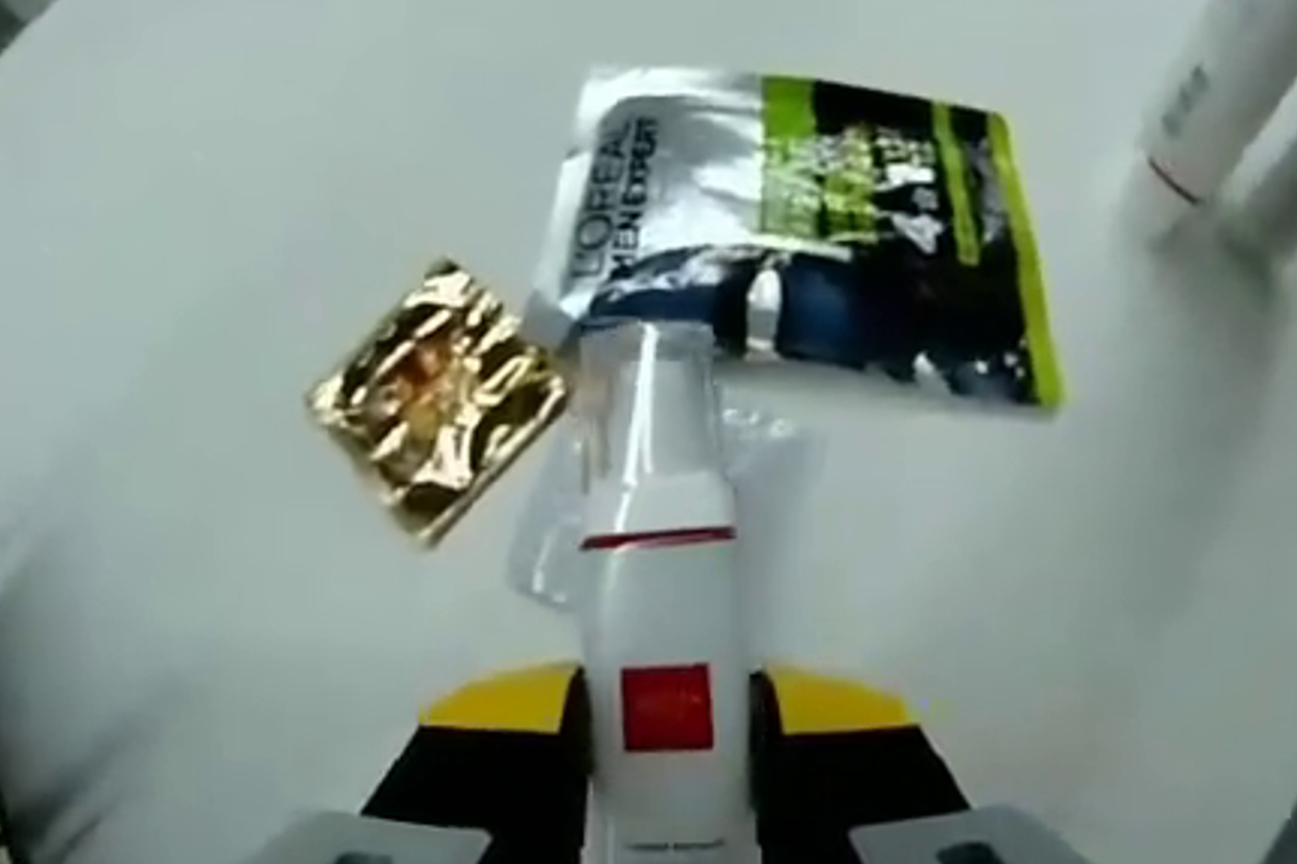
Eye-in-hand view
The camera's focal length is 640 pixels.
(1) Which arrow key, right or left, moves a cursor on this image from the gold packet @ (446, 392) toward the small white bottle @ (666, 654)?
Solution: right
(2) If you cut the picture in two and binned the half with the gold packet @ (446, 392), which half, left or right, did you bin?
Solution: left
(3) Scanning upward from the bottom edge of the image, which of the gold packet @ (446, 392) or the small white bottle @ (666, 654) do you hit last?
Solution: the gold packet
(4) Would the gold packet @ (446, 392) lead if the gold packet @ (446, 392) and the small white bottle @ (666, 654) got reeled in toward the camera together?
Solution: no
